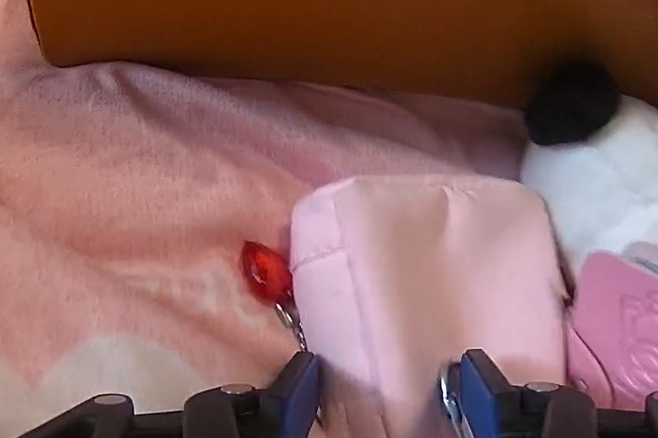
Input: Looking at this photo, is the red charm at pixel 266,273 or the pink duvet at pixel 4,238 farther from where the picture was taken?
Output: The red charm
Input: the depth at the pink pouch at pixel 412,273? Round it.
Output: 6 in
